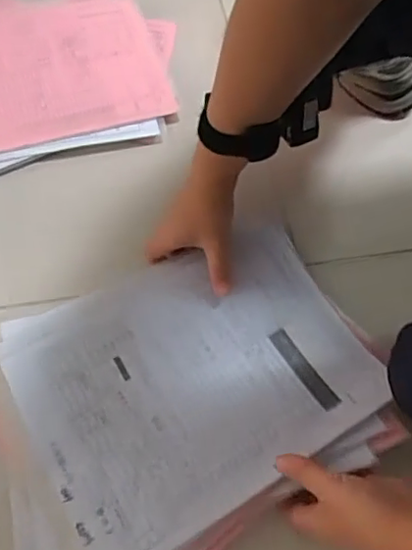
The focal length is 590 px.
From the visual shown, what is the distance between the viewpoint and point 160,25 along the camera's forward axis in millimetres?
774

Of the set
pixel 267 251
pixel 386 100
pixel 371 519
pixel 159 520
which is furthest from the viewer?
pixel 386 100

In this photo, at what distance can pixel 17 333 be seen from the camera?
554 mm

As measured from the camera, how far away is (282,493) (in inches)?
19.43

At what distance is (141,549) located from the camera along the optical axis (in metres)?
0.462

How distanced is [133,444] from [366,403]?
0.673 ft

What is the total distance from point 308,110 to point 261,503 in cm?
32.3

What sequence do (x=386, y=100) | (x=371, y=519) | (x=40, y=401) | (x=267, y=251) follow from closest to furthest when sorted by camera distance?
(x=371, y=519) < (x=40, y=401) < (x=267, y=251) < (x=386, y=100)

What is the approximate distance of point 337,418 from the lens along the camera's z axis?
51.8cm

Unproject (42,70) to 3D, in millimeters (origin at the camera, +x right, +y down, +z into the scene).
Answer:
(-202, -253, 715)

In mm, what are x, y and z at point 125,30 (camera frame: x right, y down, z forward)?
(-105, -318, 749)

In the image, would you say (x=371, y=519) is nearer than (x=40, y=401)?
Yes

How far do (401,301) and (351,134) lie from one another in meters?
0.227

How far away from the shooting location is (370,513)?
0.416 m

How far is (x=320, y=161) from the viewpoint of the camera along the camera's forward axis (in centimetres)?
69.6

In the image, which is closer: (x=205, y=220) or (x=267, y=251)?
(x=205, y=220)

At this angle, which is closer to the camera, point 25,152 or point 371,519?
point 371,519

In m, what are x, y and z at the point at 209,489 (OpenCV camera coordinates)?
(0.003, 0.173, 0.491)

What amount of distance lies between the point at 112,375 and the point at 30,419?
78 mm

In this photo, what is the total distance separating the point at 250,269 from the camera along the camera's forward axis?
0.593 meters

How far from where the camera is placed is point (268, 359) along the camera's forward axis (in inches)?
21.89

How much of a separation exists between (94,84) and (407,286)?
1.425 feet

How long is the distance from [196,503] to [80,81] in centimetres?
49.8
